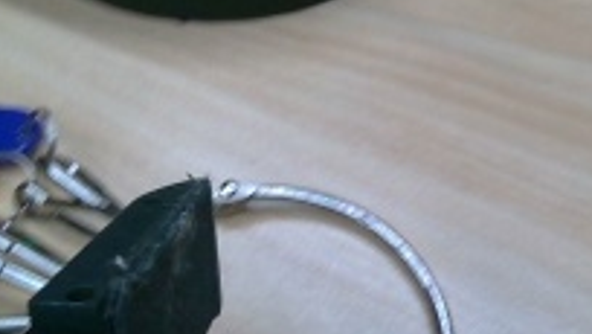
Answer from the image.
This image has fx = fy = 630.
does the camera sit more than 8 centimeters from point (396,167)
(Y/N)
Y
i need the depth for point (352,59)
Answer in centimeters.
20.3 centimeters
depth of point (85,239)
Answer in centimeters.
16.5 centimeters
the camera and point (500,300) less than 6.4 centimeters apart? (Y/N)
N
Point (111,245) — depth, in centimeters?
8.0 centimeters
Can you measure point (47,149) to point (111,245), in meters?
0.111 meters
